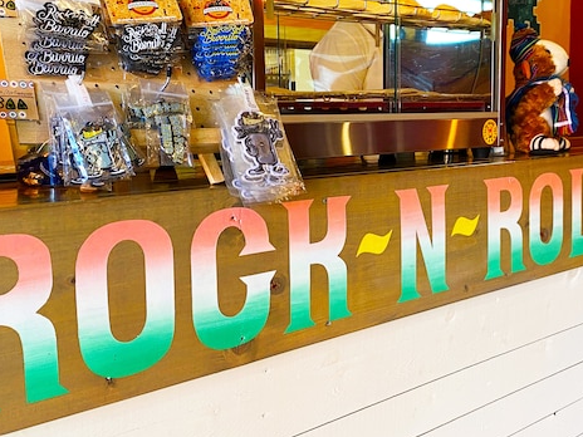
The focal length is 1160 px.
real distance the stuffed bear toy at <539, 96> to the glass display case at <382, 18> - 44 cm
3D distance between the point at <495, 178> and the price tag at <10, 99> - 90 cm
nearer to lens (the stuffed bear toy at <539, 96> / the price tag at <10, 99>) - the price tag
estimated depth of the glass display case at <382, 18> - 238 cm
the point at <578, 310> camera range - 249 cm
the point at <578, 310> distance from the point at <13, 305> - 131 cm
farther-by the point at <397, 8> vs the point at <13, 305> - 81 cm
